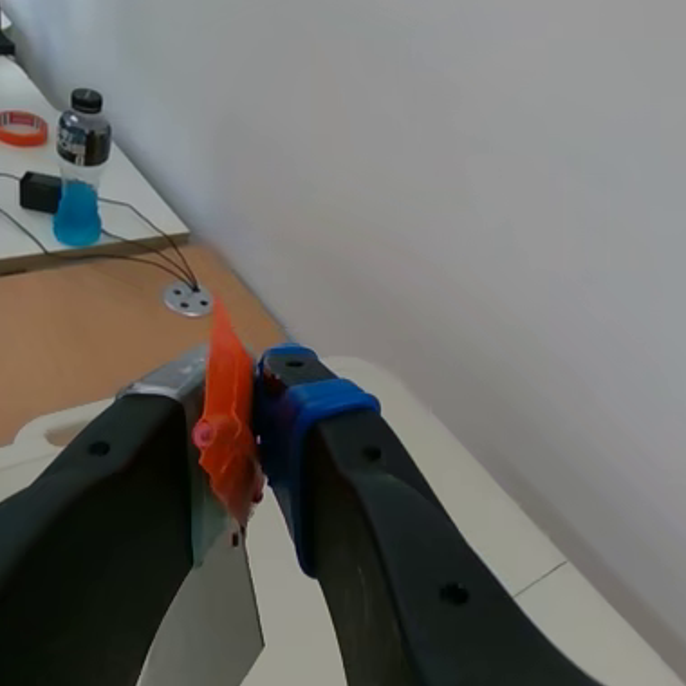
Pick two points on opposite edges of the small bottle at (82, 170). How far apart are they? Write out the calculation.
Actual span ~ 22.5 cm
Edges: (80, 246), (86, 89)
Span in pixels = sqrt((86 - 80)**2 + (246 - 89)**2) = 157 px
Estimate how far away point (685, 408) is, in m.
0.596
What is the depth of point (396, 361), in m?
0.863
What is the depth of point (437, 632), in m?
0.061
